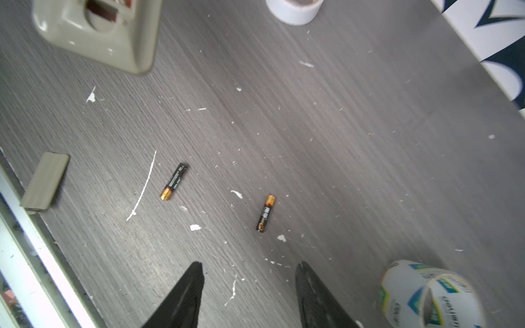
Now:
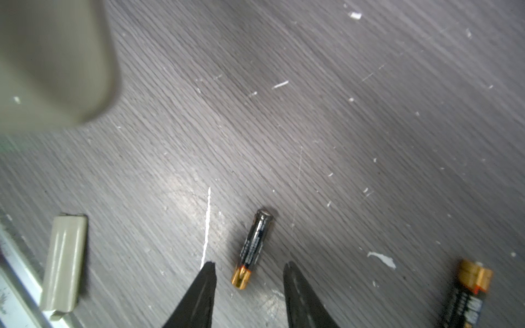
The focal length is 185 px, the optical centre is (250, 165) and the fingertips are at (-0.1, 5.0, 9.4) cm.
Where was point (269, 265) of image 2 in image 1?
[182, 193]
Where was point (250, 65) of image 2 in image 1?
[189, 97]
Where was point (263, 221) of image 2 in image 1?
[181, 167]
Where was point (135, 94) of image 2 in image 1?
[121, 95]
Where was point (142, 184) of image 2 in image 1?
[114, 142]
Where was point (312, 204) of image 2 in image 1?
[208, 165]
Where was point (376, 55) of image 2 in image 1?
[244, 107]
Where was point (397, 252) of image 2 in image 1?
[243, 191]
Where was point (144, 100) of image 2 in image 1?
[126, 99]
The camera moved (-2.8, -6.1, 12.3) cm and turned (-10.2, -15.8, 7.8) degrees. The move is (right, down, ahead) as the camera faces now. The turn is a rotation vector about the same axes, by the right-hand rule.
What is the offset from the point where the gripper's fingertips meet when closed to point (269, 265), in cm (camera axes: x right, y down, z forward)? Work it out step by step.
In image 1: (182, 193)
Lens distortion: small
Without the rotation = (182, 193) rotated by (10.2, 15.8, -7.8) degrees = (238, 164)
Shift in y = 164 - 265 = -101 px
Pixels from centre = 164 - 165 = -1 px
Depth = (focal length * move down - pixels from centre * move ahead) / shift = (185 * (-6.1) - (-1) * 12.3) / (-101) = (-1128.5 - (-12.3)) / (-101) = -1116.2 / (-101) = 11.1 cm
Right of the camera ~ 1.1 cm
Down from the camera ~ 5.6 cm
Offset = (right, down, depth) - fingertips = (1.1, 5.6, 11.1) - (-0.1, 5.0, 9.4) = (1.2, 0.6, 1.7) cm
If I closed now, would that point be between the fingertips? maybe
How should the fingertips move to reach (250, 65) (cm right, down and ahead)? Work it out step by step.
In image 1: (189, 97)
Lens distortion: small
Without the rotation = (189, 97) rotated by (10.2, 15.8, -7.8) degrees = (228, 68)
Shift in x = 228 - 250 = -22 px
Pixels from centre = 228 - 250 = -22 px
Depth = (focal length * move right - pixels from centre * move ahead) / shift = (185 * (-2.8) - (-22) * 12.3) / (-22) = (-518 - (-270.6)) / (-22) = -247.4 / (-22) = 11.2 cm
Right of the camera ~ 0.0 cm
Down from the camera ~ -5.7 cm
Offset = (right, down, depth) - fingertips = (0.0, -5.7, 11.2) - (-0.1, 5.0, 9.4) = (0.1, -10.7, 1.8) cm
If I closed now, would that point be between the fingertips? no
